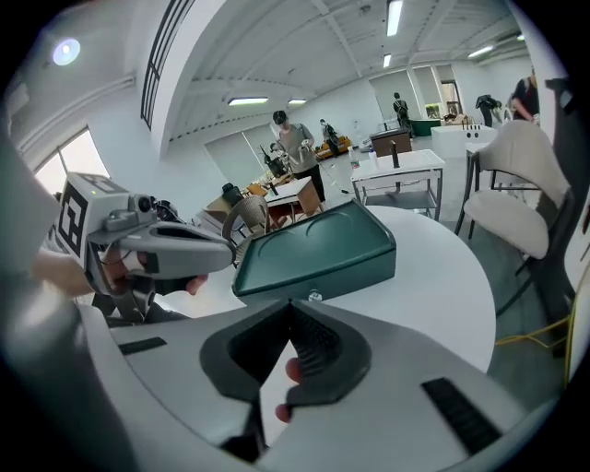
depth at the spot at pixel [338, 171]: 357.3 centimetres
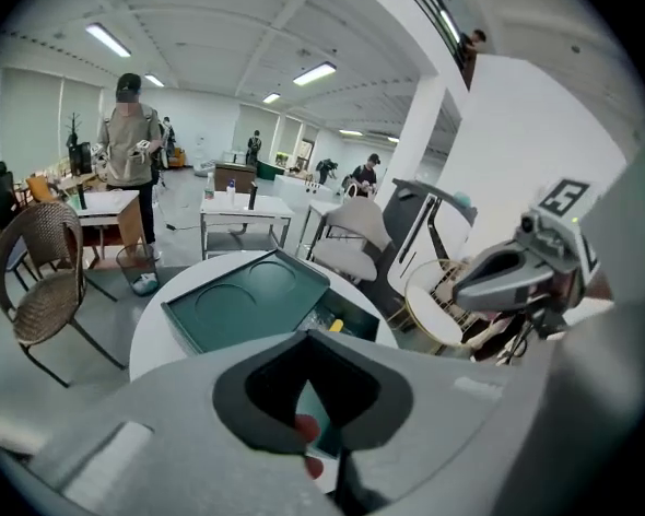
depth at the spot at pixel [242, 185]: 284.5 centimetres
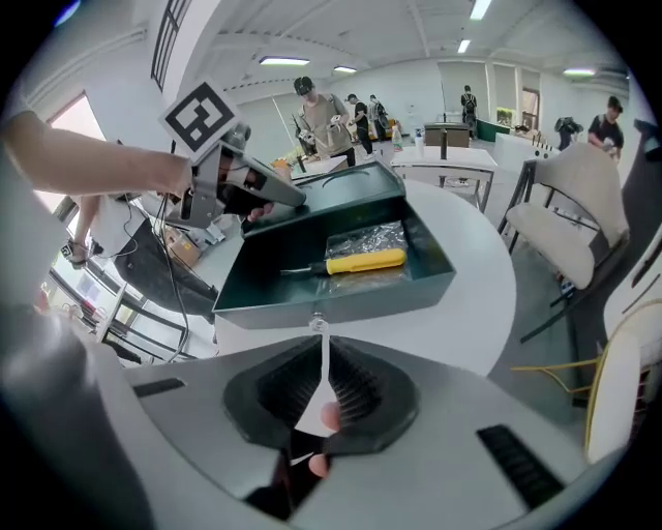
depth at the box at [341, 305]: 13.8 centimetres
